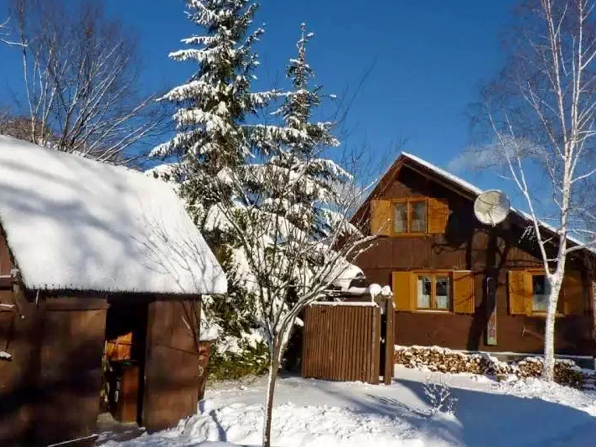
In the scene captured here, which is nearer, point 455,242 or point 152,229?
point 152,229

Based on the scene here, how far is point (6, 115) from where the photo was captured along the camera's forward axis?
19.8 m

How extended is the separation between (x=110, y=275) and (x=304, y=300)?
273cm

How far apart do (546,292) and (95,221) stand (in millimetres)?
12976

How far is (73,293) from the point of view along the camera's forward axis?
685cm

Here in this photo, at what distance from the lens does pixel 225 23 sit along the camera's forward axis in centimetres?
1565

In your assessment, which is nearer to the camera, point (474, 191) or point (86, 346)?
point (86, 346)

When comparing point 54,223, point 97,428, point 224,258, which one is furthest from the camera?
point 224,258

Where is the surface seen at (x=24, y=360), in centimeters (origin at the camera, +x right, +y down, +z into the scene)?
(-332, 166, 653)

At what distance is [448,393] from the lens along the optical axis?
30.0 ft

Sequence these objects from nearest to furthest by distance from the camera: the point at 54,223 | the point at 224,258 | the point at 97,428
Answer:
1. the point at 54,223
2. the point at 97,428
3. the point at 224,258

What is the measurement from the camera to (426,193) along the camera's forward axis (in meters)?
18.0

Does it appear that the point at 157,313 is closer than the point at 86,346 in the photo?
No

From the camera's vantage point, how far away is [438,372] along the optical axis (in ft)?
51.6

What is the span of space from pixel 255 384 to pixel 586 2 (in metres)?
13.3

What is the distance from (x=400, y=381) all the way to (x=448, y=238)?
5878mm

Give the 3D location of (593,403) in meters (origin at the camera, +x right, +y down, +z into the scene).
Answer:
(6.52, 3.97, 11.53)

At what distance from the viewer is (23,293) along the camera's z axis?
6536 mm

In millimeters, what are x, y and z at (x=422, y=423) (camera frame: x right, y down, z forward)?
(1944, 3126, 8260)

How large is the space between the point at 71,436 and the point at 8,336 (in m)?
1.50

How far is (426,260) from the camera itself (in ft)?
57.5

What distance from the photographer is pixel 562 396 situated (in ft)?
39.6

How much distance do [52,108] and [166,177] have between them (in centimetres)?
465
